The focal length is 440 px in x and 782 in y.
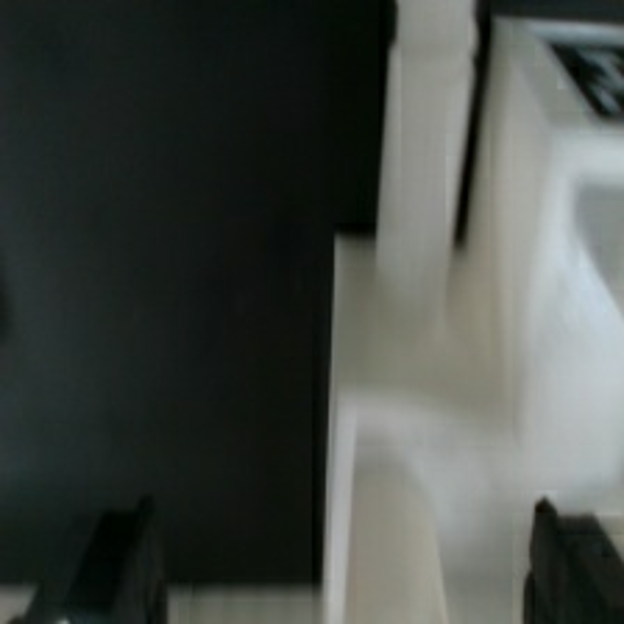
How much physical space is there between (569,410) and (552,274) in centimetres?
2.7

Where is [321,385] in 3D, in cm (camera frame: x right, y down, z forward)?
(0.1, 1.2, 12.0)

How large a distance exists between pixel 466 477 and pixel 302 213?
6.7cm

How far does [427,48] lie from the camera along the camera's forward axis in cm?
8.2

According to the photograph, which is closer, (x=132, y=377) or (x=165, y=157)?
(x=165, y=157)

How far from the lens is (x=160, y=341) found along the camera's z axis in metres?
0.12

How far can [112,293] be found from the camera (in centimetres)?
11.1

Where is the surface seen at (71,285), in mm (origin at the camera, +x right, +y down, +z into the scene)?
(-61, -3, 110)

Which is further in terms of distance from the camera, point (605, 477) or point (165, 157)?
point (605, 477)

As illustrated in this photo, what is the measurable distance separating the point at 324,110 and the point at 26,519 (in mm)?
121

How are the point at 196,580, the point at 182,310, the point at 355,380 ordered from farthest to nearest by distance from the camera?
the point at 196,580 → the point at 182,310 → the point at 355,380

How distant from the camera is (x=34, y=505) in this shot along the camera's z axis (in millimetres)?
137

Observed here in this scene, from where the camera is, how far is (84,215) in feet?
0.34

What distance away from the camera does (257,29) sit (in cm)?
9.0

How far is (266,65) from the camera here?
0.09 meters

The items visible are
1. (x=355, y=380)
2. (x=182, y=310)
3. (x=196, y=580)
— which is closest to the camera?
(x=355, y=380)

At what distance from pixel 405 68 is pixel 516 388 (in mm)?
62

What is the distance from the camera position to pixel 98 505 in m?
0.14

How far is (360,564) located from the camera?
11.6 cm

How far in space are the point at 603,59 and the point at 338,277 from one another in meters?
0.06

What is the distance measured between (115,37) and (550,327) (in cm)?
10.7

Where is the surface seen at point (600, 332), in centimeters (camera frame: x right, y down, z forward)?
(7.1, 0.4, 11.0)
